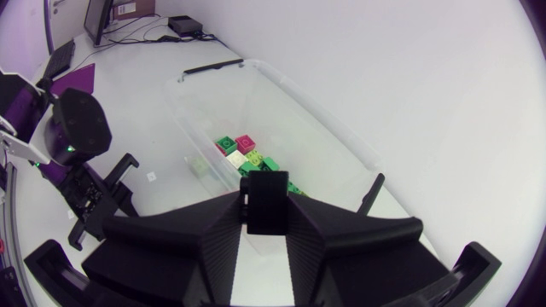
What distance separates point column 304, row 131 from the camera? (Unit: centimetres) 30.6 cm.
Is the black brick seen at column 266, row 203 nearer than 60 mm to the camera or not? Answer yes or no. No.
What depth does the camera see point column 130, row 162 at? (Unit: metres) 0.214 m.
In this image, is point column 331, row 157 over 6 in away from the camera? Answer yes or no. Yes.
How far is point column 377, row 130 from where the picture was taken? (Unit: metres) 0.442 m.
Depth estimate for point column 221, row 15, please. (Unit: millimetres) 727 mm.
